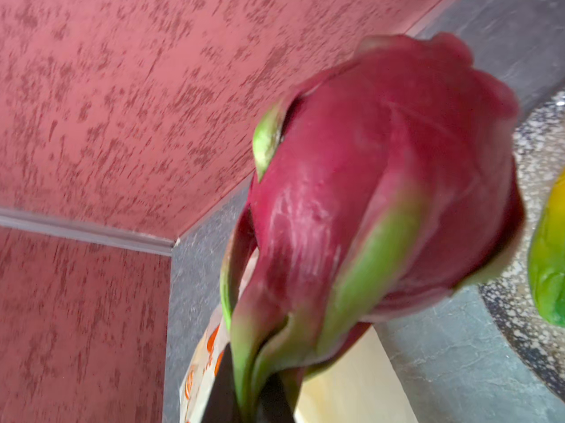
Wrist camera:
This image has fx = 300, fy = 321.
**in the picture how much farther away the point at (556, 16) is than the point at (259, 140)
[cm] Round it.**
Something like 22 cm.

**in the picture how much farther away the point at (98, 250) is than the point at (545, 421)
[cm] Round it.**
Something like 53 cm.

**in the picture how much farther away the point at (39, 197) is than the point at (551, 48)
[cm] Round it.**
Something like 33 cm.

